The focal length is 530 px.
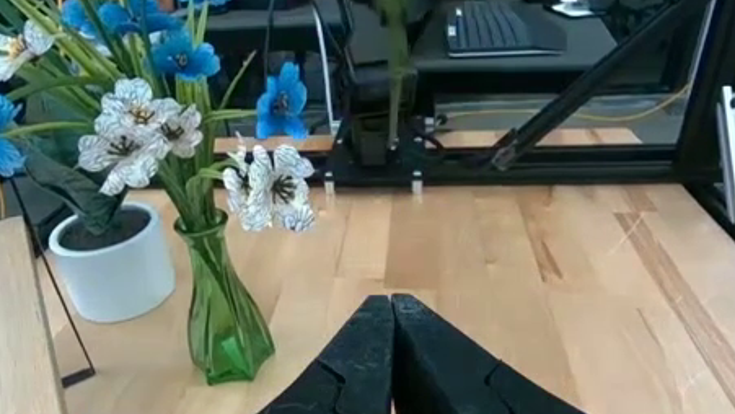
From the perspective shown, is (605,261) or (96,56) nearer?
(96,56)

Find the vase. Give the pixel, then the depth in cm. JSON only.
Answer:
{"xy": [225, 318], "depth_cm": 39.3}

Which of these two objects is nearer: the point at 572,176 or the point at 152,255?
the point at 152,255

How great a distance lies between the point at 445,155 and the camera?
68.8 cm

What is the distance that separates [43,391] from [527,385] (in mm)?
205

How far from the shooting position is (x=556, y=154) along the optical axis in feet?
2.243

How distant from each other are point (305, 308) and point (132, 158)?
0.275 meters

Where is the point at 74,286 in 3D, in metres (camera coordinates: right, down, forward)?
(-0.260, 0.070, 0.443)

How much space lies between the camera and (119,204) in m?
0.455

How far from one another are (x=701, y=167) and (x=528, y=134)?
19.0 centimetres

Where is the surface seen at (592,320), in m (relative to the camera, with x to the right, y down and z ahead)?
(0.182, 0.093, 0.441)

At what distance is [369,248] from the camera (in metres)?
0.550

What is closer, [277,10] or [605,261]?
[605,261]

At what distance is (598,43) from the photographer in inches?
37.98

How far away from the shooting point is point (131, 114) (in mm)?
226

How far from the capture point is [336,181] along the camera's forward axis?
664mm

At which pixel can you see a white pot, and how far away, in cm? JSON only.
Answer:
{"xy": [111, 261], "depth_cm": 43.0}

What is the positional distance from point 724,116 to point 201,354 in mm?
567

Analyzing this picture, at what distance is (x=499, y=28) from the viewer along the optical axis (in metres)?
1.010
